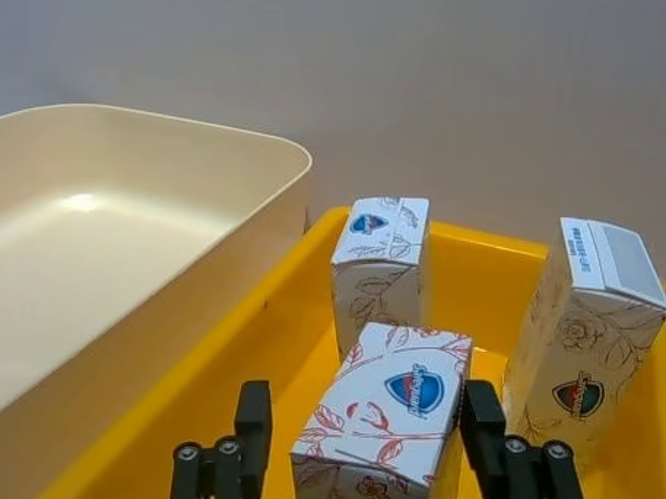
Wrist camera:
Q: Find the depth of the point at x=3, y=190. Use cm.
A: The camera is separated from the point at x=3, y=190 by 43.7 centimeters.
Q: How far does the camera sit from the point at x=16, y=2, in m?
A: The point at x=16, y=2 appears at a camera distance of 0.459 meters.
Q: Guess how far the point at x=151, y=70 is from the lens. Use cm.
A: The depth of the point at x=151, y=70 is 43.7 centimeters.
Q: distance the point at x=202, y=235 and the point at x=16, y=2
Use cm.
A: The point at x=202, y=235 and the point at x=16, y=2 sit about 23.7 centimeters from each other.
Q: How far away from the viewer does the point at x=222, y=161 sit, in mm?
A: The point at x=222, y=161 appears at a camera distance of 430 millimeters.
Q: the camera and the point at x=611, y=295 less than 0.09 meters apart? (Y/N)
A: N.
